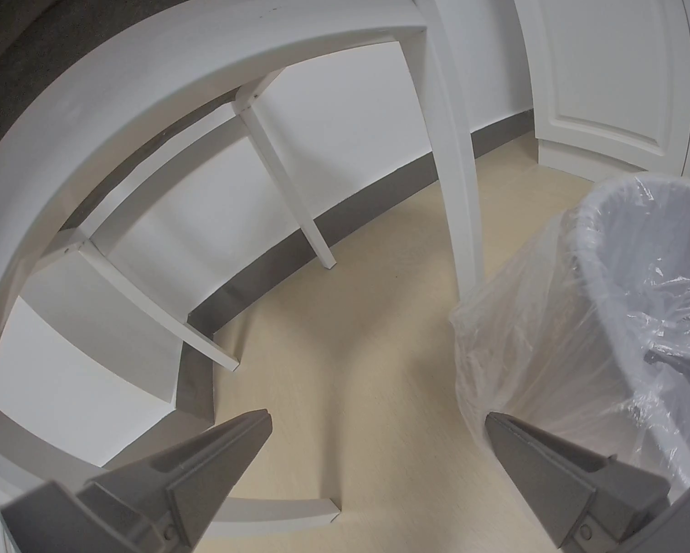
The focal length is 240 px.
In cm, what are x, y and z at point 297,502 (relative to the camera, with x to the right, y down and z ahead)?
(-5.9, 23.7, 18.5)

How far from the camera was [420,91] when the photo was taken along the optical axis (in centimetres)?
14.0

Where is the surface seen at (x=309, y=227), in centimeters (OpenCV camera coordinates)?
(-7.9, -10.6, 51.9)

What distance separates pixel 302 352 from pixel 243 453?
37.4 centimetres

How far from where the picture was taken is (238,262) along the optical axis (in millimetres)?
578

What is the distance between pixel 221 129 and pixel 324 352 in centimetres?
49.7

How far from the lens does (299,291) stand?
57.8cm

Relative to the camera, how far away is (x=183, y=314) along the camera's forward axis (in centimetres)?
56.1

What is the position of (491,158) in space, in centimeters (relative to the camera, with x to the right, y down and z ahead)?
(48.5, -42.1, 67.8)

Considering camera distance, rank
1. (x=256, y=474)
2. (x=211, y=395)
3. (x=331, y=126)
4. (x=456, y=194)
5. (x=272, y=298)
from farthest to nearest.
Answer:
(x=272, y=298)
(x=331, y=126)
(x=211, y=395)
(x=256, y=474)
(x=456, y=194)

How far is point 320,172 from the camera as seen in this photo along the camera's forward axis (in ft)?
1.854

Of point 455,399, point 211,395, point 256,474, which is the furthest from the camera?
point 211,395

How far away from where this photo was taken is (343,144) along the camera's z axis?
554 millimetres

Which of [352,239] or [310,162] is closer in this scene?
[310,162]

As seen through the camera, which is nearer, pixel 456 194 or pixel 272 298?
pixel 456 194

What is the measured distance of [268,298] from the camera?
61.8 cm

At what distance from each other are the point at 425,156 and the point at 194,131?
1.957 ft

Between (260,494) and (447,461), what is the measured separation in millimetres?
284

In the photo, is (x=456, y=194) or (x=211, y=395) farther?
(x=211, y=395)

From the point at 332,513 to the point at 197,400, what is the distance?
35.6 centimetres

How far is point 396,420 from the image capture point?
0.271m

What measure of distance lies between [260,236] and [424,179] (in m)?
0.500

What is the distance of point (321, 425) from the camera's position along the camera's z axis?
0.312 m
